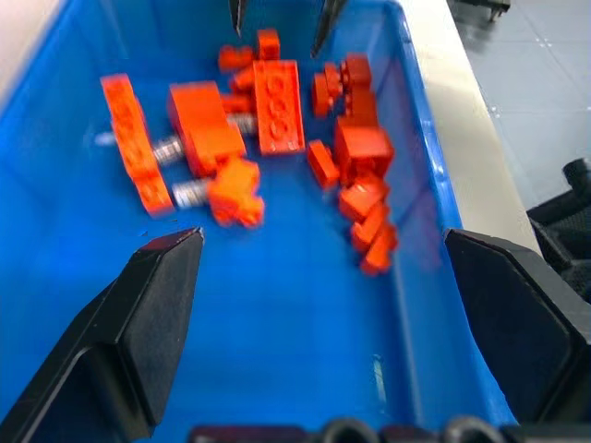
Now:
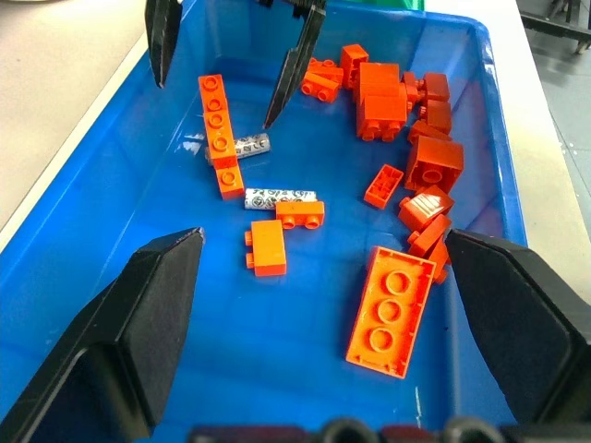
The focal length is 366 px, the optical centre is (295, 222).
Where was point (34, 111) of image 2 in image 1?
out of view
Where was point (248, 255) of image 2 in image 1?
hidden
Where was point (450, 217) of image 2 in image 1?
[388, 204]
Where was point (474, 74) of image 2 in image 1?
[394, 53]
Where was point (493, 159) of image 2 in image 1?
[422, 144]
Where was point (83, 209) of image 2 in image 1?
out of view
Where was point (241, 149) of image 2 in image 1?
[162, 156]
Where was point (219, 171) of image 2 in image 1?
[139, 184]
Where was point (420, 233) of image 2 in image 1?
[361, 223]
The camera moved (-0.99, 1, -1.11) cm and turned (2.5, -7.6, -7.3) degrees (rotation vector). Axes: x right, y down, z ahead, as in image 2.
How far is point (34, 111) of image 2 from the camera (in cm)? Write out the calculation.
Same point in image 1: out of view, so can't triangulate
Depth by eye ≈ 28.5 cm
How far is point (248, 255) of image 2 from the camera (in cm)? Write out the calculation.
Same point in image 1: hidden, so can't triangulate
Depth by eye ≈ 20.9 cm
